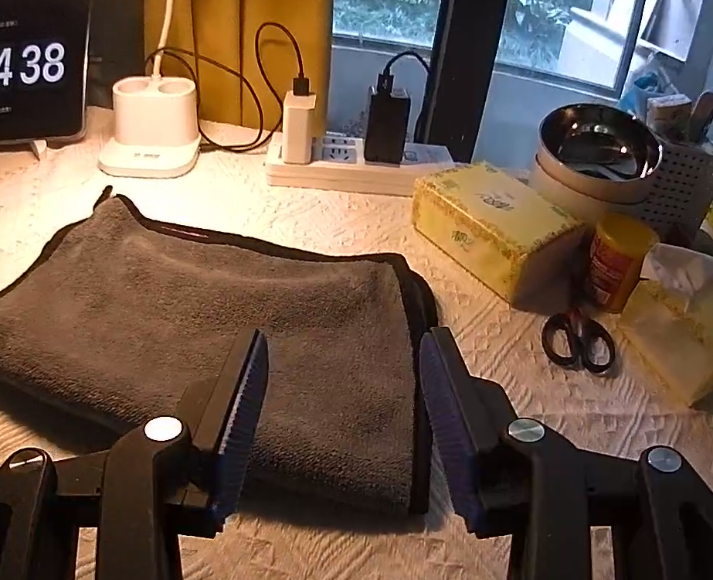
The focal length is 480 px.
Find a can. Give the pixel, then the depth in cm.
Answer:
(621,262), 32.2 cm

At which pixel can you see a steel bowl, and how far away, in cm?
(598, 150), 38.8 cm

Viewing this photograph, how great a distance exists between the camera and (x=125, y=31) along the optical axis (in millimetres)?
441

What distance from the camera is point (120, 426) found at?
0.715 ft

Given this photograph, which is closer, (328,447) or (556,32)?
(328,447)

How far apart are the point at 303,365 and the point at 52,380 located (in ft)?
0.475

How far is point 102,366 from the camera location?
0.784ft

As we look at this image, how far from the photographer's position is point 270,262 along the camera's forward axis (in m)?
0.344

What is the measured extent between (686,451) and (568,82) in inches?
83.59

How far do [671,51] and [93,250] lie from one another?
2405 millimetres

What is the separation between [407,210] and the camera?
436 millimetres

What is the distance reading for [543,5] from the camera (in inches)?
71.65

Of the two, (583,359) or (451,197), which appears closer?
(583,359)

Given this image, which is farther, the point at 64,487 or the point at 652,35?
the point at 652,35

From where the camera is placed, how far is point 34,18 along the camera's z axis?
37.8 centimetres

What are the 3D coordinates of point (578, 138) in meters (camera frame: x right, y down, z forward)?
(0.210, -0.135, 0.394)

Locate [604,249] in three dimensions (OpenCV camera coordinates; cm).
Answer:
(19.2, -2.5, 33.2)

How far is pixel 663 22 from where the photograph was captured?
166.3cm

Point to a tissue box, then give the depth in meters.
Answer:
(494, 227), 0.336 meters

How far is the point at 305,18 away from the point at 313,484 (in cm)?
40.1

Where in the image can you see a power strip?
(358, 165)
